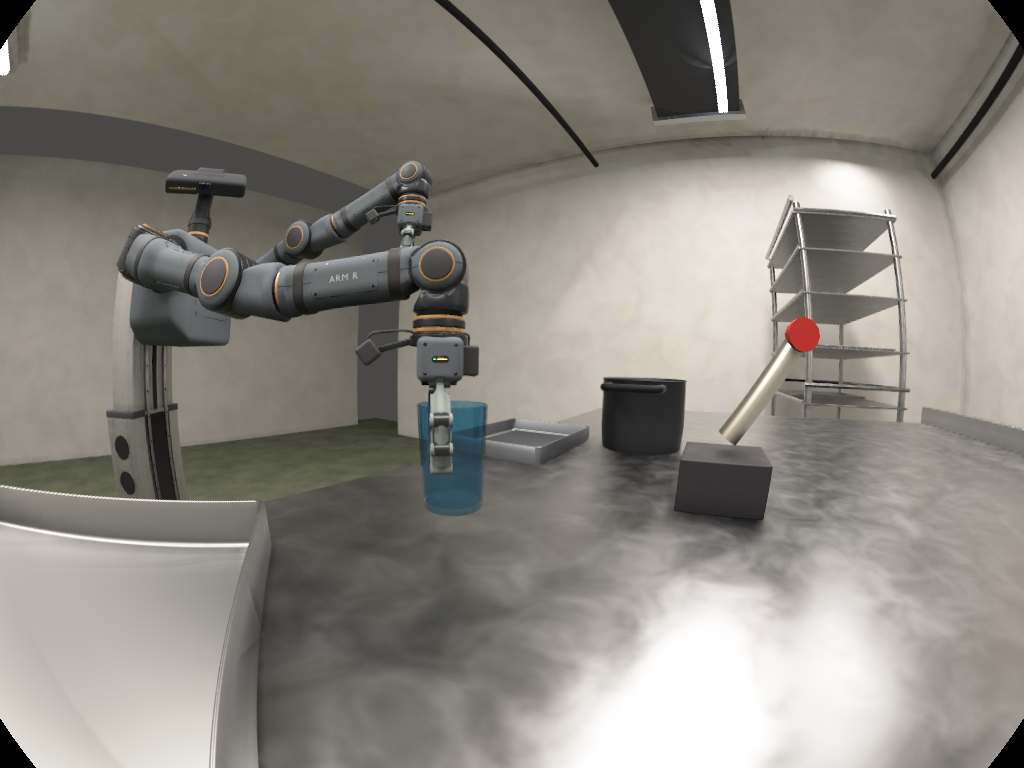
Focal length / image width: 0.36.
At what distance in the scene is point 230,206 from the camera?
140.65 inches

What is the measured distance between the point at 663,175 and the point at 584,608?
13.159ft

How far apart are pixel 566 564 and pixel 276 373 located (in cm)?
544.8

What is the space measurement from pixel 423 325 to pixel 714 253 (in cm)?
346.9

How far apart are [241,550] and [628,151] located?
433.7 centimetres

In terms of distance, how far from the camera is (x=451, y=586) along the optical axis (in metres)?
0.267

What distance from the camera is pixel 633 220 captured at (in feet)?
11.035

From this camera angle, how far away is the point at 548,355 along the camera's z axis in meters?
3.928

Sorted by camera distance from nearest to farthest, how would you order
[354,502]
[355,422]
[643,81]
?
[354,502]
[643,81]
[355,422]

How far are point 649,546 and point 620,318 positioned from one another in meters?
3.405

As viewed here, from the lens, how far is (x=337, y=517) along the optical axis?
37.9 cm

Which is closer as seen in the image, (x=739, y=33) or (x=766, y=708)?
(x=766, y=708)

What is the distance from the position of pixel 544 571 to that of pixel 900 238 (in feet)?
14.114

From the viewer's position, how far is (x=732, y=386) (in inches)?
116.72

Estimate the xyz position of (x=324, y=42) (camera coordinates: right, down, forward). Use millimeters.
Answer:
(-1400, -2550, 1643)

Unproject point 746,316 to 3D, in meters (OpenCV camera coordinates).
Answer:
(2.144, -0.617, 2.863)

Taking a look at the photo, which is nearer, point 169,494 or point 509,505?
point 509,505

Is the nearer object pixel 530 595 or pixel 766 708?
pixel 766 708

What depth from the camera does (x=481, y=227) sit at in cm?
432.2

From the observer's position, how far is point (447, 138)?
329.9 cm

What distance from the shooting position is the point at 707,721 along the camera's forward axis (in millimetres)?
115

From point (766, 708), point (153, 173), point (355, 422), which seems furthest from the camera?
point (355, 422)

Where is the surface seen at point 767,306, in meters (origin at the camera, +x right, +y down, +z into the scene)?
(2.327, -0.706, 2.750)
